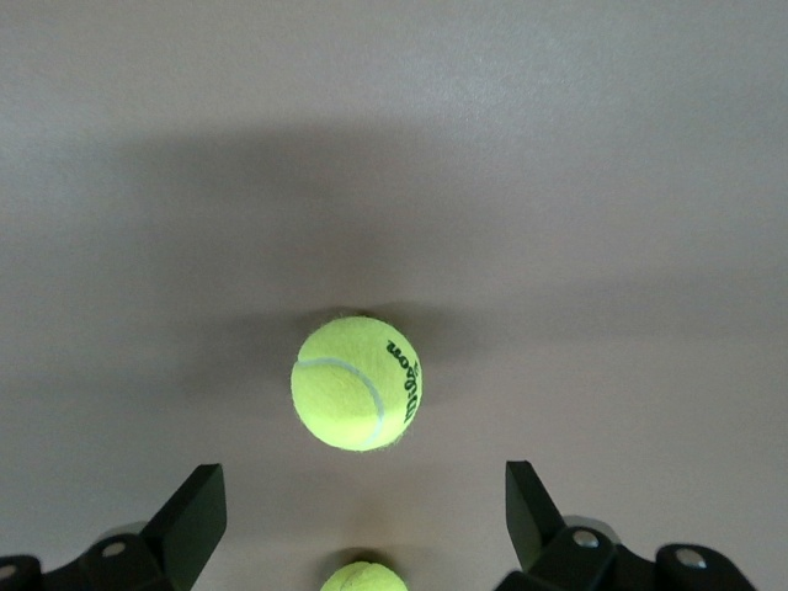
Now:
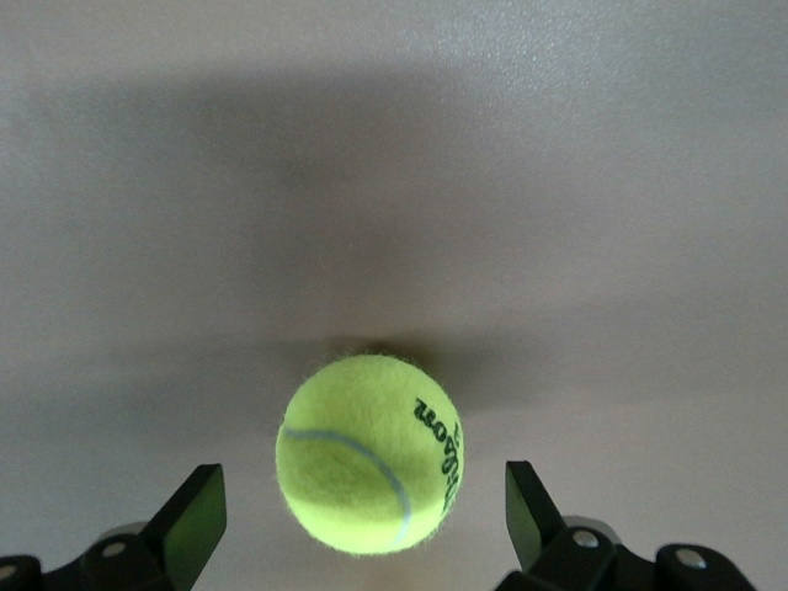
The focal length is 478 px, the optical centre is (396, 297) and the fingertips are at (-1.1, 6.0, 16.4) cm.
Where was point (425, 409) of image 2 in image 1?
[394, 347]
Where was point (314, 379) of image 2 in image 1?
[318, 331]
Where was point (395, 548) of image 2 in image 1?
[373, 445]
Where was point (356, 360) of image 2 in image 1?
[347, 318]
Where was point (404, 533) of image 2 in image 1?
[379, 430]
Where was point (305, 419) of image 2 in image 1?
[313, 352]
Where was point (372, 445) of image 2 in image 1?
[358, 366]
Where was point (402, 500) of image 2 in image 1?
[377, 402]
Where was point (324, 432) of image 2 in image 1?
[326, 359]
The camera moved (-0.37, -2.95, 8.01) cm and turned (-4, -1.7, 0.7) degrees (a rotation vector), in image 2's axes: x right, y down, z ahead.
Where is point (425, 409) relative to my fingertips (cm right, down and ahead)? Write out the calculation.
Match in image 1: (394, 347)
Lens distortion: small
Without the rotation = (394, 347) rotated by (4, 1.7, -0.7) degrees = (409, 313)
Disparity in y = 313 - 409 = -96 px
Pixels from centre = 313 - 297 = 16 px
Depth = (focal length * move down - pixels from centre * move ahead) / disparity = (478 * (-2.95) - 16 * 8.01) / (-96) = (-1410.1 - 128.16) / (-96) = -1538.26 / (-96) = 16.0 cm
Right of the camera = (x - centre x) * depth / focal length = (425 - 396) * 16.0 / 478 = 1.0 cm
Down from the camera = (y - centre y) * depth / focal length = (409 - 297) * 16.0 / 478 = 3.7 cm
From the fingertips = (right, down, depth) - fingertips = (1.0, 3.7, 16.0) - (-1.1, 6.0, 16.4) = (2.1, -2.3, -0.4) cm
If I closed now, would that point be between the fingertips? no
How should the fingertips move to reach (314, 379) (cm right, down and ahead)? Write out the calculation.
Match in image 1: (318, 331)
Lens distortion: small
Without the rotation = (318, 331) rotated by (4, 1.7, -0.7) degrees = (333, 298)
Disparity in y = 298 - 379 = -81 px
Pixels from centre = 298 - 297 = 1 px
Depth = (focal length * move down - pixels from centre * move ahead) / disparity = (478 * (-2.95) - 1 * 8.01) / (-81) = (-1410.1 - 8.01) / (-81) = -1418.11 / (-81) = 17.5 cm
Right of the camera = (x - centre x) * depth / focal length = (314 - 396) * 17.5 / 478 = -3.0 cm
Down from the camera = (y - centre y) * depth / focal length = (379 - 297) * 17.5 / 478 = 3.0 cm
From the fingertips = (right, down, depth) - fingertips = (-3.0, 3.0, 17.5) - (-1.1, 6.0, 16.4) = (-1.9, -3.0, 1.1) cm
If I closed now, would that point be between the fingertips? no
